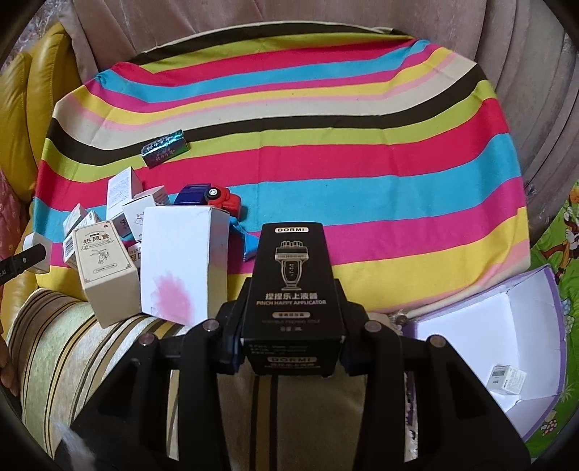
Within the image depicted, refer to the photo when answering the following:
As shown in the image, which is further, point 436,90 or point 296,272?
point 436,90

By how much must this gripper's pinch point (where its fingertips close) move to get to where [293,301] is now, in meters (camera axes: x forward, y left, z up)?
(-0.045, 0.001, 0.007)

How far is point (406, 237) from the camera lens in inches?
8.10

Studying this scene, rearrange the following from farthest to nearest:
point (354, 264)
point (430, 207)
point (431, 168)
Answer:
point (431, 168)
point (430, 207)
point (354, 264)

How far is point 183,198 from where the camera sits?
0.195m

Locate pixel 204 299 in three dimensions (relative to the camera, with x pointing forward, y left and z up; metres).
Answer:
(0.137, 0.060, -0.049)

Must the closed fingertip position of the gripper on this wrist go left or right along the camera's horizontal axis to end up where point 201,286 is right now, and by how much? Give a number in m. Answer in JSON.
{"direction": "left", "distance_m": 0.063}

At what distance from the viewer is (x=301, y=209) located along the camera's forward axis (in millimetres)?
229

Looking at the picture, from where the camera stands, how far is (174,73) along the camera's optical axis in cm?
43.5

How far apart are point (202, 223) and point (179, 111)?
1.273ft

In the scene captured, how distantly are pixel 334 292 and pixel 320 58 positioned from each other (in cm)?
57.0

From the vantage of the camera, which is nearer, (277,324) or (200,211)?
(277,324)

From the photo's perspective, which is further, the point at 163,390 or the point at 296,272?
the point at 296,272

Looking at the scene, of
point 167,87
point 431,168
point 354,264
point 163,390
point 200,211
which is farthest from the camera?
point 167,87

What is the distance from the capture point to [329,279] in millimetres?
95

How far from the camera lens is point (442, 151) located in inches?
10.04

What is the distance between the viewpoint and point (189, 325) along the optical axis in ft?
0.449

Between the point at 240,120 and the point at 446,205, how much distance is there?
0.330 m

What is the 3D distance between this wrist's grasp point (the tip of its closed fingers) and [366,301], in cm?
8.1

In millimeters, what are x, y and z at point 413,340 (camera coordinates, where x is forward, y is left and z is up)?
(70, -48, -45)

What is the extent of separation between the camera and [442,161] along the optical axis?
249 mm

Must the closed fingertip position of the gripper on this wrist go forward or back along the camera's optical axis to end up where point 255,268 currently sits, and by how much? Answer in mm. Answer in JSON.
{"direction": "back", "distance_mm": 27}

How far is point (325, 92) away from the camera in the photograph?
15.40 inches

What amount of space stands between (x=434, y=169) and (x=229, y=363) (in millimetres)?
307

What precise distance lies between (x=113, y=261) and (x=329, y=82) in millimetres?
495

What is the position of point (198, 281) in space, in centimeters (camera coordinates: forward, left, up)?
(13.9, 6.4, -3.7)

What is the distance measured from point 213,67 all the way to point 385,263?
59.0cm
